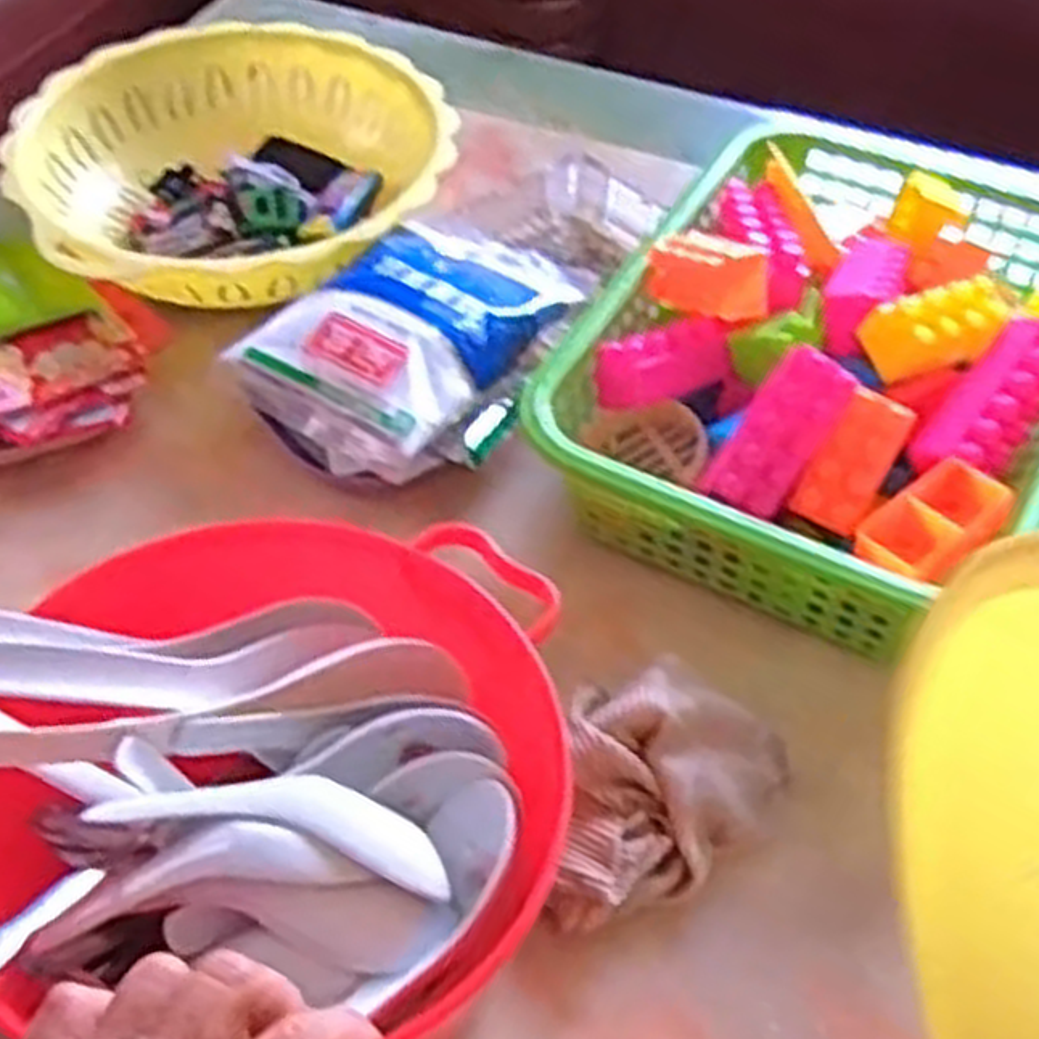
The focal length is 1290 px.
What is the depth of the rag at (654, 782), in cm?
50.1
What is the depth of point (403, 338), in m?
0.636
